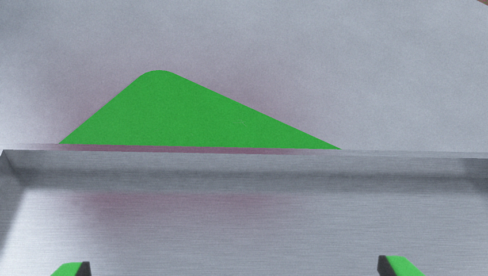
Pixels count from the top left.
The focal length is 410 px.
Whether pixel x=360, y=22 is to the gripper's right. Yes or no?
Yes.
How far is pixel x=360, y=22 from me, looking through this camera in inches?
14.3
How far are the gripper fingertips from pixel x=46, y=152 in inches?
5.9
My camera shows pixel x=360, y=22; should I move up or down in this frame to point straight at it?
up
pointing line of jaws within 1.1 in of pixel x=275, y=196
Yes or no?
No.
Pixel x=275, y=196: how far in front of the fingers, along the direction the hand points in inches?
4.7
